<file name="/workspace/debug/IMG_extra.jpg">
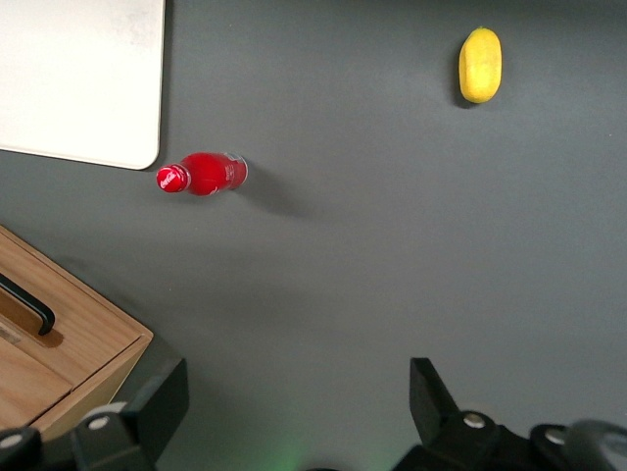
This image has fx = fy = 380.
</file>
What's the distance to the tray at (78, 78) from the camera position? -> Close to 54.0 cm.
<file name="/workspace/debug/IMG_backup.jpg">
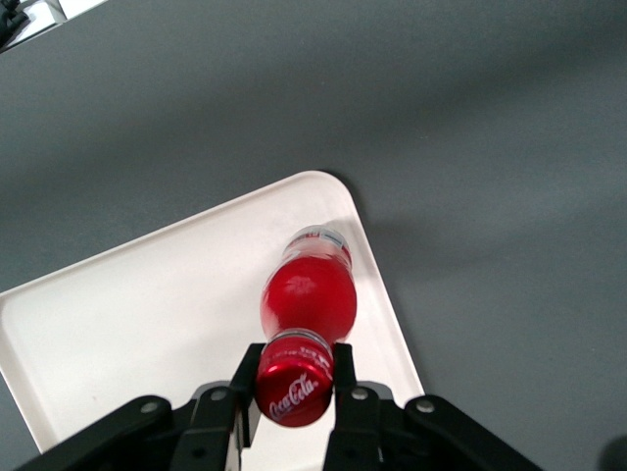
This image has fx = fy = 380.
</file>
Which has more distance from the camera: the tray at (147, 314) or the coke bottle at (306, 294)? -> The tray is the farther one.
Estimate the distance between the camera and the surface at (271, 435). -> Looks like 35.3 cm.
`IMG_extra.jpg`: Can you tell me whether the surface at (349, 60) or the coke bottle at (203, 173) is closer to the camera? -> The coke bottle at (203, 173) is nearer.
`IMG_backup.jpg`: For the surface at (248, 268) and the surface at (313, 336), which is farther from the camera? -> Farther: the surface at (248, 268)
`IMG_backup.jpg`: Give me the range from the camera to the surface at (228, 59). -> About 31.1 cm from the camera.
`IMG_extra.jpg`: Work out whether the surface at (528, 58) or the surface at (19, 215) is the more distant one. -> The surface at (19, 215) is farther.
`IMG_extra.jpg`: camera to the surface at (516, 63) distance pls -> About 48.6 cm from the camera.
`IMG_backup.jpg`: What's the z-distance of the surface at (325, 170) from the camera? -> I'd say 31.6 cm.
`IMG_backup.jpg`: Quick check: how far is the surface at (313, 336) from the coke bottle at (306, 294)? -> About 4.0 cm, straight-line.
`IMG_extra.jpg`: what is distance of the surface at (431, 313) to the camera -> It's roughly 56.5 cm from the lens.
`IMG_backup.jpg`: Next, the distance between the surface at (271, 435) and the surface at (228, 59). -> The distance is about 33.8 cm.
